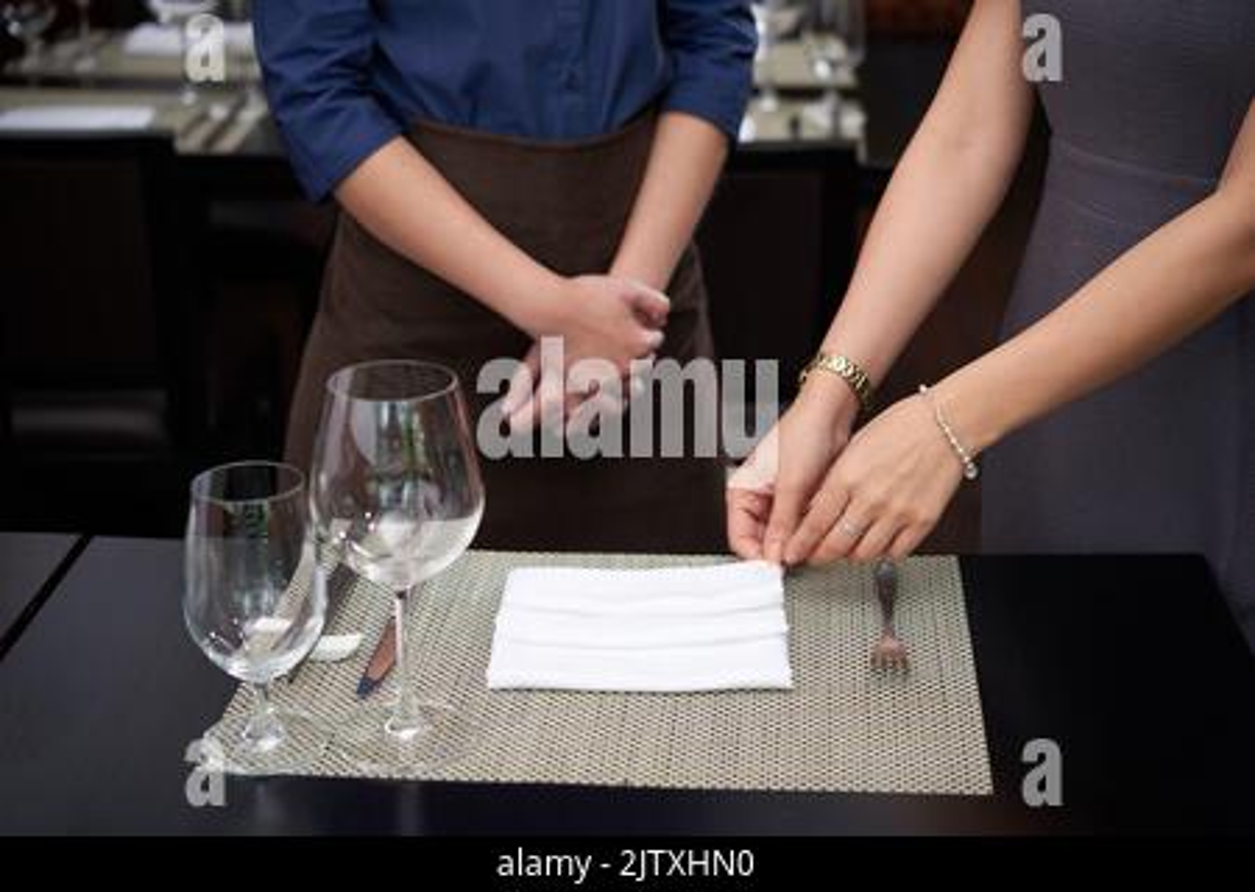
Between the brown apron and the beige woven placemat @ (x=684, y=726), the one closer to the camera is the beige woven placemat.
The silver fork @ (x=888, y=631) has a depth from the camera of 6.0 feet.
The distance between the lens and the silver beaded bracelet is 6.3 feet.
